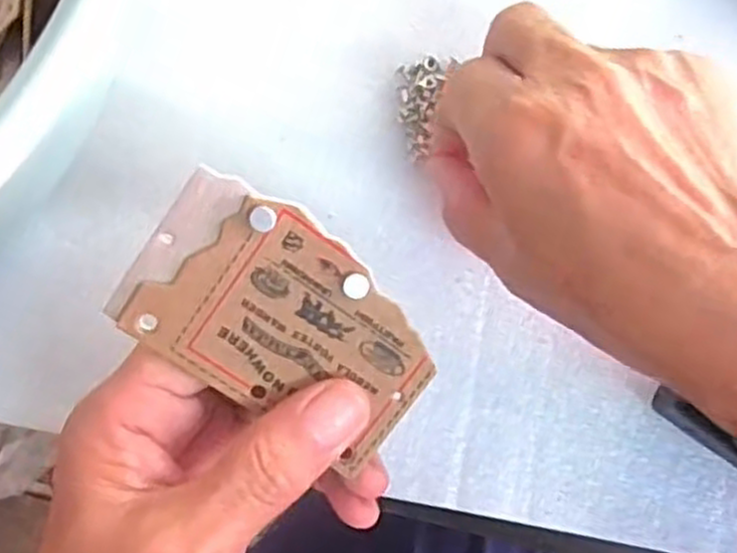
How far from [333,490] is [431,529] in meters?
0.195

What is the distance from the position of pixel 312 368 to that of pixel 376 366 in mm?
18

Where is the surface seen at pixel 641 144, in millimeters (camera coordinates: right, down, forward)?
(71, -34, 202)

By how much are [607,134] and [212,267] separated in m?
0.110

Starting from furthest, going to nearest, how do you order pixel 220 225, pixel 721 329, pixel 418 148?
1. pixel 418 148
2. pixel 220 225
3. pixel 721 329

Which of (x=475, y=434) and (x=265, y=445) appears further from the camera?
(x=475, y=434)

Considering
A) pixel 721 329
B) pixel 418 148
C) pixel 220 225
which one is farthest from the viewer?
pixel 418 148

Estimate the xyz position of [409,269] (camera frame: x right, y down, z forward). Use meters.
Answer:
(0.015, -0.003, 0.283)

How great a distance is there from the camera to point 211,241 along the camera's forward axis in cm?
20.9

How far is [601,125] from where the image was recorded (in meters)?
0.202

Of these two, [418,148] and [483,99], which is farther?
[418,148]

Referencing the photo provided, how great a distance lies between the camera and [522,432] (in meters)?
0.267

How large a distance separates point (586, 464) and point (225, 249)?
0.143 metres

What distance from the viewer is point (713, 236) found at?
19.3 cm

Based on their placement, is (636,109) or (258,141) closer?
(636,109)

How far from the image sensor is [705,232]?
7.61 inches

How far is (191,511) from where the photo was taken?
198 mm

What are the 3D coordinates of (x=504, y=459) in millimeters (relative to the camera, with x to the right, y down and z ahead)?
(46, 62, 264)

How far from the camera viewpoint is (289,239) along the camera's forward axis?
0.683 feet

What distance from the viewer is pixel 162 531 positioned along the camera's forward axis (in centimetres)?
19.7

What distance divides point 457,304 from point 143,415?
0.383 ft

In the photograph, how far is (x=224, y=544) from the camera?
19.9 centimetres

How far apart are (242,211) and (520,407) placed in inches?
4.86
